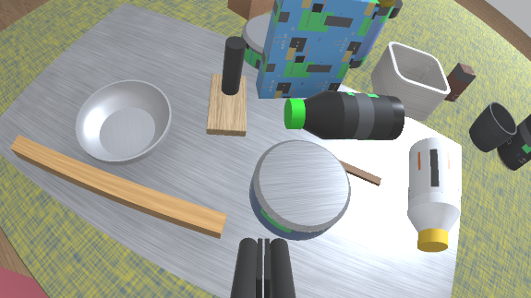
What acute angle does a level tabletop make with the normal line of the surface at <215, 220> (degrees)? 90
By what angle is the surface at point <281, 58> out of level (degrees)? 90
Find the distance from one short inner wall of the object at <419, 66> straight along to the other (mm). 73
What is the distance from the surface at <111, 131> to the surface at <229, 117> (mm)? 120
